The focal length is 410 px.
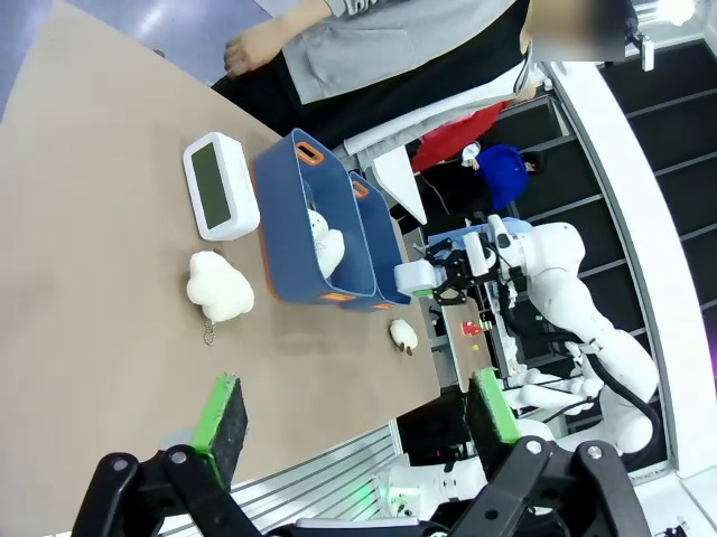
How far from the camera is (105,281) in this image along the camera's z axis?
351 mm

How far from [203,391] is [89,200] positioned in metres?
0.244

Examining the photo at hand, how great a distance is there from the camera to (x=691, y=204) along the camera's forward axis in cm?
345.8

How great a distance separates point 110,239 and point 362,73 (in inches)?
23.72

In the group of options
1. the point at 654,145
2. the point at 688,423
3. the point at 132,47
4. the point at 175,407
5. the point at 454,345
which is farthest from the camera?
the point at 654,145

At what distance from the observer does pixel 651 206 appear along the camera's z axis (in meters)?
3.739

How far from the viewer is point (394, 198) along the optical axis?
1.526 metres

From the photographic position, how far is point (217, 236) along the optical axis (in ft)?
1.606

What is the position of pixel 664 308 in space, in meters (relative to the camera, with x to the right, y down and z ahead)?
(3.341, 0.367, 3.527)

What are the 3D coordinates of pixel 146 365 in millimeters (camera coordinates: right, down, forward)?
(-215, 92, 367)

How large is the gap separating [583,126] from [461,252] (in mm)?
4675

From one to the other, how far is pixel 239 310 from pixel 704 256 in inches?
194.58

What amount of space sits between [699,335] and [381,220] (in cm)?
438.2

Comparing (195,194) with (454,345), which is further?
(454,345)

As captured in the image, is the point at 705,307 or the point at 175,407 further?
the point at 705,307

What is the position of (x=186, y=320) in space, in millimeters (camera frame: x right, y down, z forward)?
(-197, 53, 437)

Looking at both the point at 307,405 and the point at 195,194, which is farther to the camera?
the point at 307,405

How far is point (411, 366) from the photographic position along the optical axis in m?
1.044

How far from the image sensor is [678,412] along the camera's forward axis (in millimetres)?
3219

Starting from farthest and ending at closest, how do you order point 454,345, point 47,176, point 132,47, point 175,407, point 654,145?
point 654,145, point 454,345, point 132,47, point 175,407, point 47,176

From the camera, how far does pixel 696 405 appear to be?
3.112 m

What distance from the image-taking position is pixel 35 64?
29.7 centimetres

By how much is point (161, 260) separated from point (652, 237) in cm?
482.4
